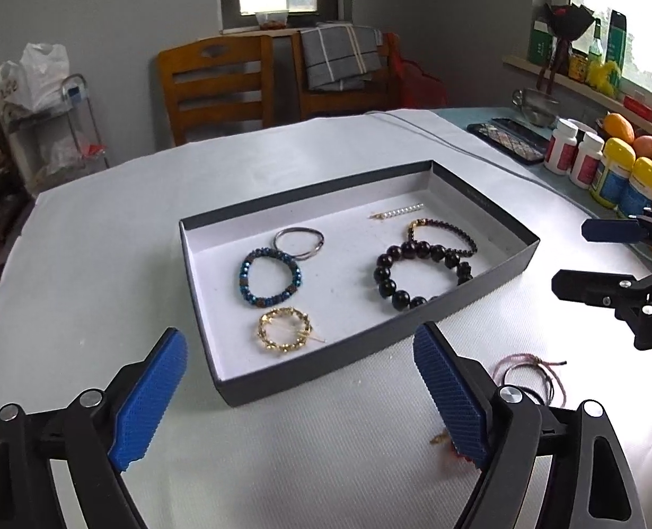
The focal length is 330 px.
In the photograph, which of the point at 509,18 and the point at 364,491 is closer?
the point at 364,491

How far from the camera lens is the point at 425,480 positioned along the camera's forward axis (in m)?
0.160

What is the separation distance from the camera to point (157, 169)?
43.3 cm

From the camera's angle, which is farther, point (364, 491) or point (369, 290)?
point (369, 290)

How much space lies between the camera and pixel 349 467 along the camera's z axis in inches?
6.62

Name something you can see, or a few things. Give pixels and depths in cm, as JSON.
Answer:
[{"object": "tray", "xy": [346, 347], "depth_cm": 19.6}]

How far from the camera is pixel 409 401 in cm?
20.0

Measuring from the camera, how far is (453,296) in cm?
22.4

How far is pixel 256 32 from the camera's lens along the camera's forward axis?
944 mm

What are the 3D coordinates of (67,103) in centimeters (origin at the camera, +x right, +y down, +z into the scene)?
(-79.3, -48.9, 67.9)

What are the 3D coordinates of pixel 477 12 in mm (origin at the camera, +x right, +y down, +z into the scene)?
(572, -885, 820)

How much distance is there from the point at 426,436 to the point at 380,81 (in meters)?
1.226

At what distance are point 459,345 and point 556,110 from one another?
755 millimetres

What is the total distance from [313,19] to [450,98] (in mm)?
626

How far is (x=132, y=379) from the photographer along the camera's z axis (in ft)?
0.253

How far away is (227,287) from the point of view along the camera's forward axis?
267 millimetres

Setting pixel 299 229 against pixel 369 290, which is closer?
pixel 369 290

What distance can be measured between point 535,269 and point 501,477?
304 mm
